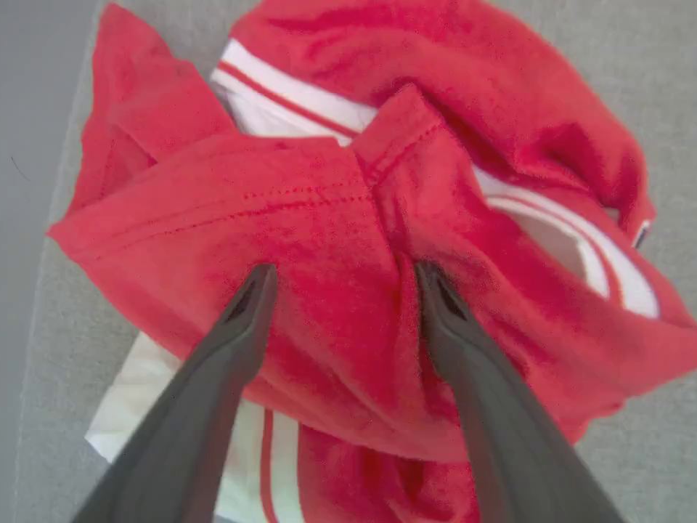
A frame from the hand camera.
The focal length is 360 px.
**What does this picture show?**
A crumpled red garment with white striped trim lies on a grey surface, with dark gripper fingers reaching over it.

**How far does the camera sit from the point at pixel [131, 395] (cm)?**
13 cm

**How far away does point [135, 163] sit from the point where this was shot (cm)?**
13 cm

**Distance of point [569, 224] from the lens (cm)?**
10 cm

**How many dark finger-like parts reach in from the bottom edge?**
Two

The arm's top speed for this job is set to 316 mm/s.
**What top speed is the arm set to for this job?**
The arm's top speed is set to 316 mm/s.

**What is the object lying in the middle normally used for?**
It looks like a piece of clothing, which is normally worn on the body.

